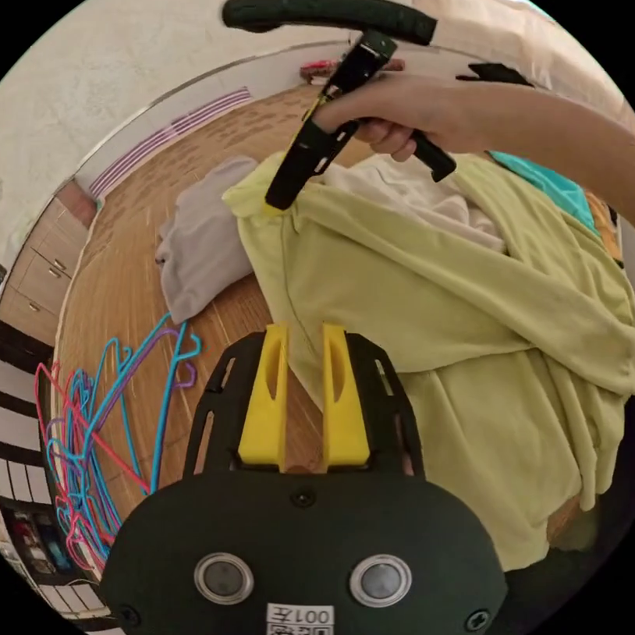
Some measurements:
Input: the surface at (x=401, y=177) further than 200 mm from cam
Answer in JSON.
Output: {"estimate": true}
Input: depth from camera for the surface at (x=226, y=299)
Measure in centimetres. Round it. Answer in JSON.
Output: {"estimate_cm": 26}
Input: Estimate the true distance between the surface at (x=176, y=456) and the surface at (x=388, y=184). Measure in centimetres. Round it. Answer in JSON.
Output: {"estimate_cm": 45}
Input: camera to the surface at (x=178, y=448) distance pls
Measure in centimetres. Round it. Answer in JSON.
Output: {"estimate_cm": 19}
